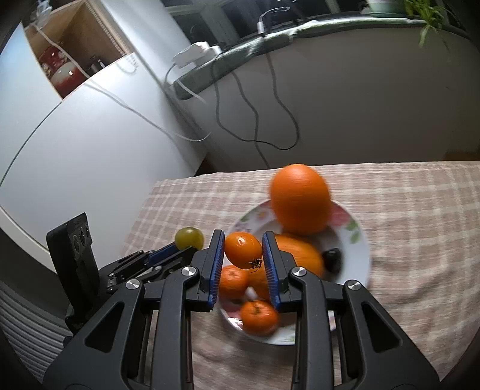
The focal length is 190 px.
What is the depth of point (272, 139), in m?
0.596
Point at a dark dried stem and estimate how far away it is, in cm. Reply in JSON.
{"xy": [257, 262], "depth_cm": 12.2}
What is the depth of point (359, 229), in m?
0.163
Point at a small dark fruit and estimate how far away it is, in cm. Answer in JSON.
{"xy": [331, 259], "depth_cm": 16.1}
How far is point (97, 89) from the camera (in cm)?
35.1
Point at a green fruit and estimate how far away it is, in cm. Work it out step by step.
Location: (189, 238)
Endpoints: (189, 226), (189, 247)
Span in pixels = 247 - 226 = 21 px
Real span ≈ 2.3 cm
Distance from the camera = focal length · real span / span in pixels = 190 · 2.3 / 21 = 20.8 cm
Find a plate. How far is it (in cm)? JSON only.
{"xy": [361, 240], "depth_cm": 15.5}
